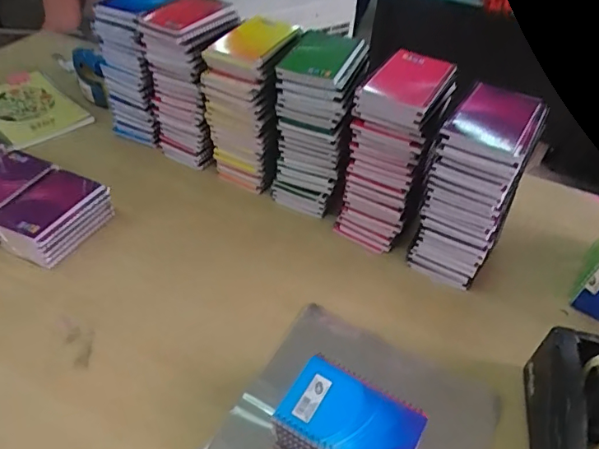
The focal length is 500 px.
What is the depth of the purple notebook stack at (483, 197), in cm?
64.3
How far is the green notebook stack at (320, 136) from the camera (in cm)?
74.1
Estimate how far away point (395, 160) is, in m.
0.662
